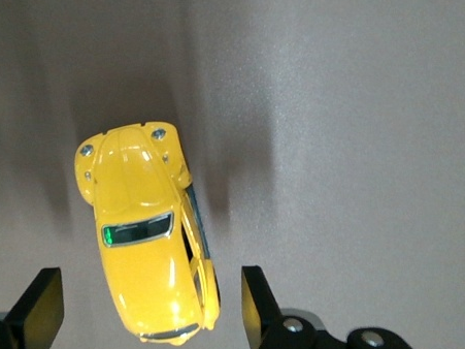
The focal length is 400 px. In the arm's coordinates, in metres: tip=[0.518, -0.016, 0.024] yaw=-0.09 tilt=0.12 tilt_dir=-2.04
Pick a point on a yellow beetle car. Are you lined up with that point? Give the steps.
Yellow beetle car: pixel (148, 230)
Spot straight below the gripper: (152, 279)
Gap right in the picture: about 0.000 m
Gap up in the picture: about 0.028 m
Picture right, in the arm's axes = (cos(yaw), sin(yaw)) = (cos(-0.09), sin(-0.09)) = (0.996, -0.090)
Picture up, in the arm's axes = (-sin(yaw), cos(yaw)) = (0.090, 0.996)
Move = gap right * picture right + gap up * picture up = 0.000 * (0.996, -0.090) + 0.028 * (0.090, 0.996) = (0.003, 0.028) m
Goal = tip + move = (0.518, -0.016) + (0.003, 0.028) = (0.521, 0.012) m
Distance to move = sqrt(0.003^2 + 0.028^2) = 0.028 m
Lined up (within 0.02 m)? 0.028 >= 0.02, so no
